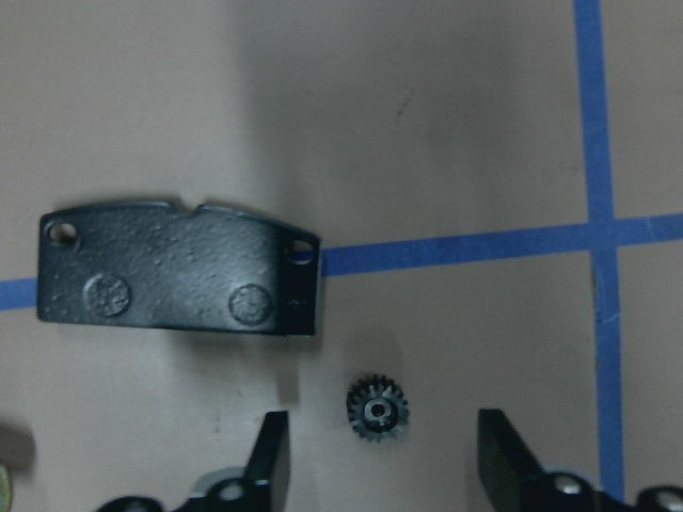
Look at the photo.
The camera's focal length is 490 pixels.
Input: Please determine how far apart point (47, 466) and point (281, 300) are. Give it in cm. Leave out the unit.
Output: 10.3
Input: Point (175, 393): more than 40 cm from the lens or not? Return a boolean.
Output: false
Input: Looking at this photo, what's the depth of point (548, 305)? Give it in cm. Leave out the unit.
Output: 18.5
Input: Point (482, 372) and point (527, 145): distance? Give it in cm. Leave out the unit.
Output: 8.5
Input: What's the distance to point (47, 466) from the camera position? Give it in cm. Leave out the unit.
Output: 17.4
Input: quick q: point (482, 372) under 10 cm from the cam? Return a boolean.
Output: false
